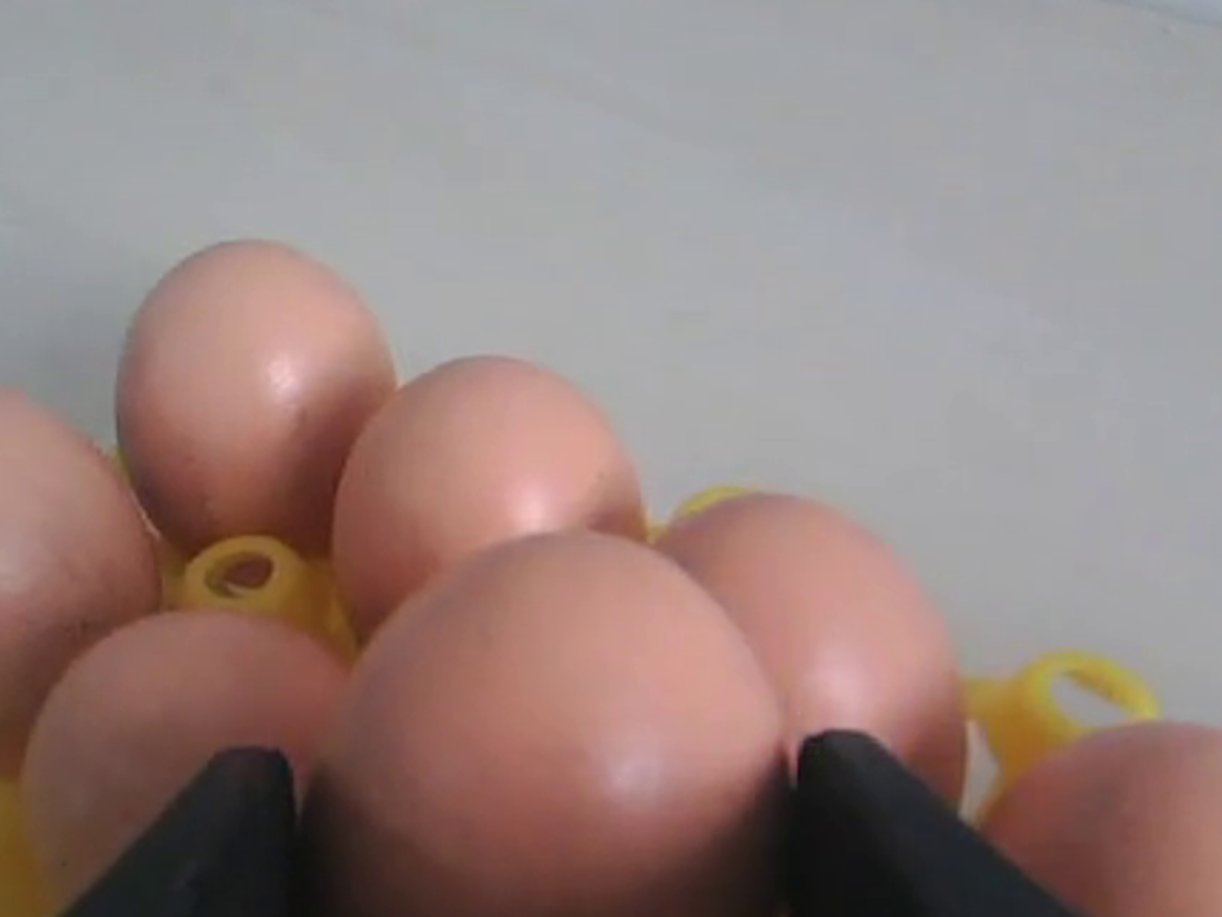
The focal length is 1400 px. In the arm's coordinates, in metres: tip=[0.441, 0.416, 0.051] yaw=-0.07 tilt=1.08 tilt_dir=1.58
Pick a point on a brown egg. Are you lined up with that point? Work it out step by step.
Brown egg: pixel (554, 653)
Spot straight below the gripper: (540, 848)
Error right in the picture ~ 0.003 m
Error up in the picture ~ 0.004 m
Picture right, in the arm's axes = (cos(yaw), sin(yaw)) = (cos(-0.07), sin(-0.07)) = (0.998, -0.070)
Picture up, in the arm's axes = (-sin(yaw), cos(yaw)) = (0.070, 0.998)
Move = error right * picture right + error up * picture up = 0.003 * (0.998, -0.070) + 0.004 * (0.070, 0.998) = (0.003, 0.004) m
Goal = tip + move = (0.441, 0.416) + (0.003, 0.004) = (0.444, 0.420) m
Length of the move = sqrt(0.003**2 + 0.004**2) = 0.005 m
Lined up (within 0.02 m)? 0.005 < 0.02, so yes
